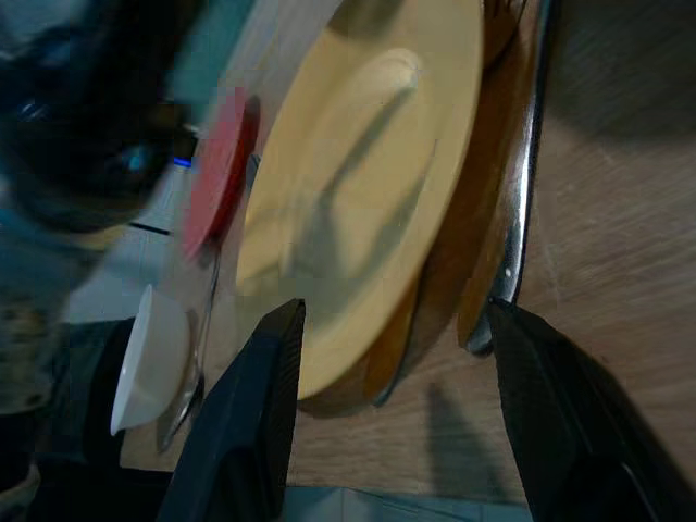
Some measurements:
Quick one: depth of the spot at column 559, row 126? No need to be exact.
12 cm
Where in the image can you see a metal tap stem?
I can't see the metal tap stem here.
